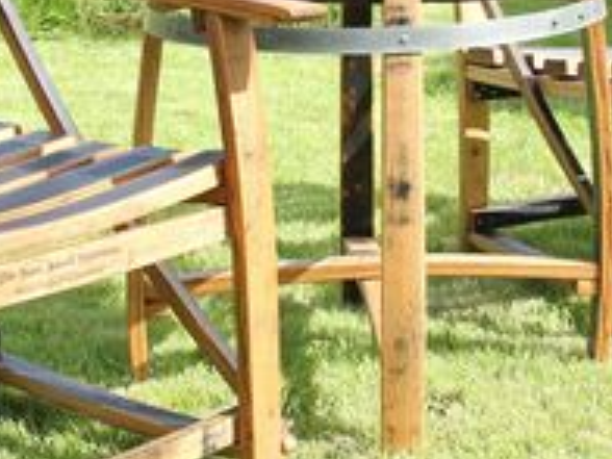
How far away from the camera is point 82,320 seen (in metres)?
3.68

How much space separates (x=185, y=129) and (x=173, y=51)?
1.32 meters

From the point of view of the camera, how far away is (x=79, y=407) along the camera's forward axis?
9.74 ft

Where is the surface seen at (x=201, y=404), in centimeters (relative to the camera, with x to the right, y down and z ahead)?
(-18, 29, 318)

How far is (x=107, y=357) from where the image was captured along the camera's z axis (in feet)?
11.3

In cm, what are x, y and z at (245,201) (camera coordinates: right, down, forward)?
(-9, -4, 264)

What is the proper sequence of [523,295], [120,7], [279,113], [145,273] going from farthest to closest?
[120,7]
[279,113]
[523,295]
[145,273]

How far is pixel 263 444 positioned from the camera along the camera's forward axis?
108 inches

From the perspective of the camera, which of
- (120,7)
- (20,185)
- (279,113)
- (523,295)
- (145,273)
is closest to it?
(20,185)

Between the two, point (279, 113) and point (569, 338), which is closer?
point (569, 338)

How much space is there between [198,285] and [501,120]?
2.26 metres

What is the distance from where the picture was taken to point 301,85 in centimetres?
580

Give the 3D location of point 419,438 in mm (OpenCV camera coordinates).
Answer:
(174, 321, 2917)

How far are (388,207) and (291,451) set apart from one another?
399mm

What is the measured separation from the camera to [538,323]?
357 cm

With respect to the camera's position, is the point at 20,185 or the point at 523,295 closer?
the point at 20,185

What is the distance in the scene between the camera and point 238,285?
2.69m

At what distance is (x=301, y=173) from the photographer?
476 centimetres

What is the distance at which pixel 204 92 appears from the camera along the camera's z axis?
18.7 feet

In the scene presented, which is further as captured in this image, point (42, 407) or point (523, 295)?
point (523, 295)

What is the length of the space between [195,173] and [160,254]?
0.48ft

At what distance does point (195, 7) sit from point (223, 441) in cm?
62

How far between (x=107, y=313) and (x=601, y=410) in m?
1.08
